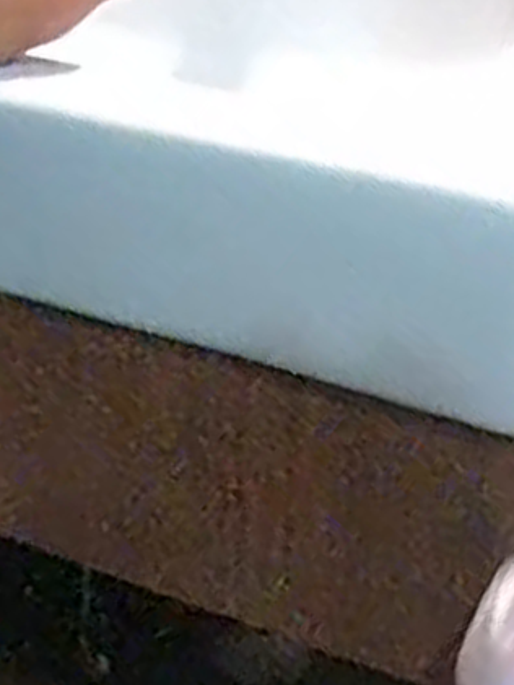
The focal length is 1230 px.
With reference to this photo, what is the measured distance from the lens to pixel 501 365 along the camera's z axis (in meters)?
0.309

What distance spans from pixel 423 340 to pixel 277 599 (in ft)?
1.923

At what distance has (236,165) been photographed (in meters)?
0.306

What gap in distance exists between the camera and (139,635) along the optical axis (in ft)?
2.841

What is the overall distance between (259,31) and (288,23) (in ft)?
0.053

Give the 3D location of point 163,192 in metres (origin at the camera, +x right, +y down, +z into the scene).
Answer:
(-0.024, -0.039, 0.324)

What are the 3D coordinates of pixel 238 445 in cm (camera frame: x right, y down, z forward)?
(-1.1, 6.8, 84.6)

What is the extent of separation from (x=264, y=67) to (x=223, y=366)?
0.237 metres

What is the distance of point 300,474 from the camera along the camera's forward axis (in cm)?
86.2

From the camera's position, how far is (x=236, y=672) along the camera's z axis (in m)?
0.876

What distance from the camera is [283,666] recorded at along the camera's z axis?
2.876 feet

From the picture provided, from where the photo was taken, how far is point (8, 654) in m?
0.844

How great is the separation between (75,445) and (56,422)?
0.021m

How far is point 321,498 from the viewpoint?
2.858ft

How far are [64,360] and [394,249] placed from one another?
1.667 ft

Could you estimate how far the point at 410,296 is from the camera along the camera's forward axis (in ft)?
1.021

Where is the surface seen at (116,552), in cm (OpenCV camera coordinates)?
(-9.2, 13.8, 85.8)

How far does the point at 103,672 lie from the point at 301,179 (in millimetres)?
627
